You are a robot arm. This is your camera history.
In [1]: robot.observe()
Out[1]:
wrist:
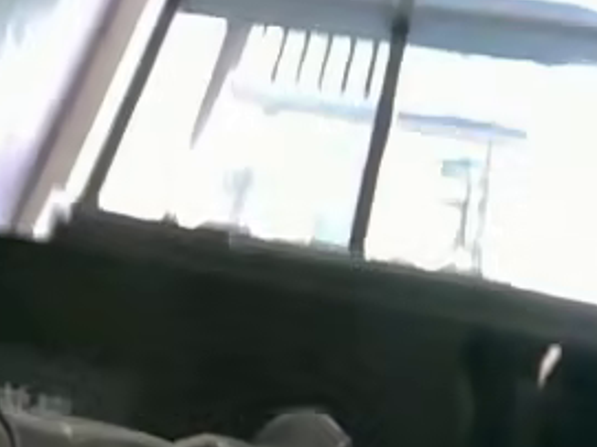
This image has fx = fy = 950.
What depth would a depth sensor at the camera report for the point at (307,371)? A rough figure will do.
27 cm

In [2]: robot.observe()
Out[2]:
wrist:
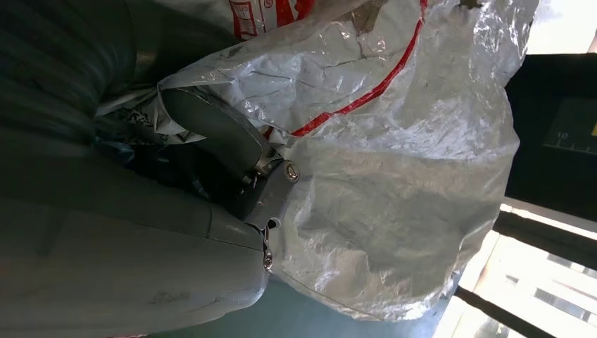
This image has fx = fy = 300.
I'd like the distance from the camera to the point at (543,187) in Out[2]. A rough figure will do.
24 cm

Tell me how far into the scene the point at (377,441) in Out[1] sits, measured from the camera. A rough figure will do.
26 cm

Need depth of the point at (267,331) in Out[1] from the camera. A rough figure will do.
28 cm

